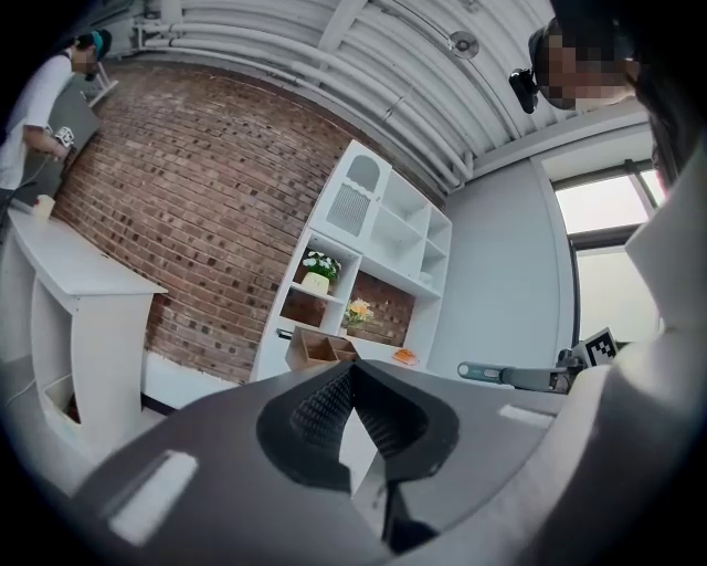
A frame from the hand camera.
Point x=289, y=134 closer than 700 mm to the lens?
no
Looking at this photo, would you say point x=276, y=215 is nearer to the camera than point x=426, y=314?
yes
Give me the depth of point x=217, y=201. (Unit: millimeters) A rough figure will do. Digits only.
759
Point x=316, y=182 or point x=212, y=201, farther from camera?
point x=316, y=182
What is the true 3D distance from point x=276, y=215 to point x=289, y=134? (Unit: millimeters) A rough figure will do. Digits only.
689
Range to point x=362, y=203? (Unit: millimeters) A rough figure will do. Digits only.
837
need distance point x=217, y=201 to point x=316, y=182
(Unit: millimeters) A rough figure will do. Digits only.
653
